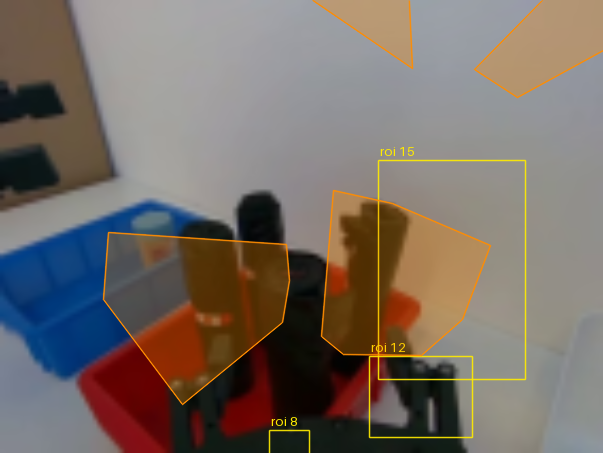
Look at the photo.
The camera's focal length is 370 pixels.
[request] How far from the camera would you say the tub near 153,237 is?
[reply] about 18.6in
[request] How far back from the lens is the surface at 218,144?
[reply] about 24.0in
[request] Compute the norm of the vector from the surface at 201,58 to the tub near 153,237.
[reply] about 11.1in
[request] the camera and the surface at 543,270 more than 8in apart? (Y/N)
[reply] Y
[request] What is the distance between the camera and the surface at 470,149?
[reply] about 14.3in
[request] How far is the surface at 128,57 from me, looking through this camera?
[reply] about 26.4in
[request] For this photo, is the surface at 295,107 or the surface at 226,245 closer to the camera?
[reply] the surface at 226,245
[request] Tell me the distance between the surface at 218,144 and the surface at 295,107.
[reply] about 7.2in
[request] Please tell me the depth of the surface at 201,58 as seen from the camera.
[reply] about 21.8in
